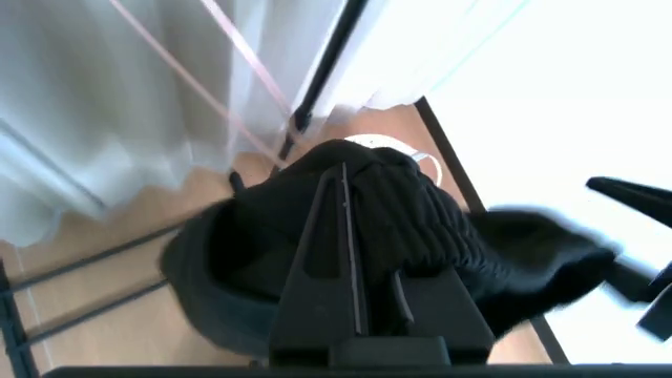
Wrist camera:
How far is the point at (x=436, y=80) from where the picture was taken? 1543 millimeters
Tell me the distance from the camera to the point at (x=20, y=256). 1055 millimeters
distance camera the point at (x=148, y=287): 1132 millimeters
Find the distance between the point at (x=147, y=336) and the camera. 1092 millimeters
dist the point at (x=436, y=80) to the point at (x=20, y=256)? 1673 millimeters
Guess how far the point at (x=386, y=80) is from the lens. 1334 millimeters
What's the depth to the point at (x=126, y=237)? 1161 millimeters
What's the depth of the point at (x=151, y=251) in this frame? 1171 millimeters
